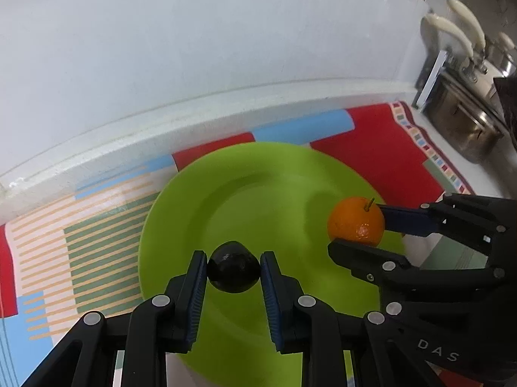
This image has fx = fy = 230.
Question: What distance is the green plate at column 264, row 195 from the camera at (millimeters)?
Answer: Around 205 millimeters.

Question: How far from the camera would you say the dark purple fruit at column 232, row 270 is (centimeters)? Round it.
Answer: About 11 centimeters from the camera.

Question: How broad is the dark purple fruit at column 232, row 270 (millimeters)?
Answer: 26 millimeters, roughly.

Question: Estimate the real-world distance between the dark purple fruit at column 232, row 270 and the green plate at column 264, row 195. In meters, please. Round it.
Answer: I'd say 0.11 meters.

